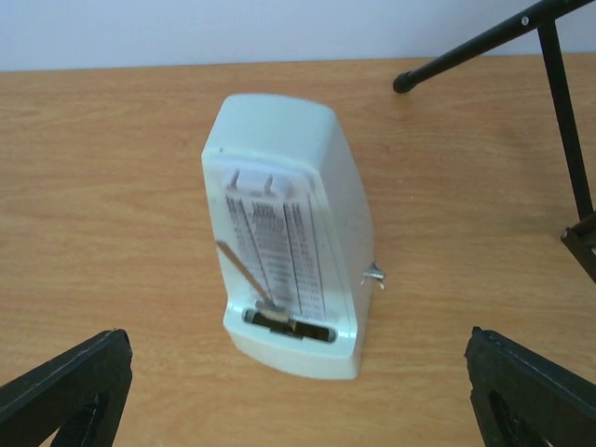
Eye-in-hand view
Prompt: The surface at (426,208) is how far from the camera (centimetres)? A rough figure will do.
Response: 31 centimetres

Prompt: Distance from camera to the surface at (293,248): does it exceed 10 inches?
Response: no

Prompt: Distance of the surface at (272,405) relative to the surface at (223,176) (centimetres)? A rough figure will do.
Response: 20 centimetres

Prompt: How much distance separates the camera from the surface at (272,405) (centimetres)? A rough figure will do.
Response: 26 centimetres

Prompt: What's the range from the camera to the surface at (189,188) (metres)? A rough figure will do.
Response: 0.34 metres

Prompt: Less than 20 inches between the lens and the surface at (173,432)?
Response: yes

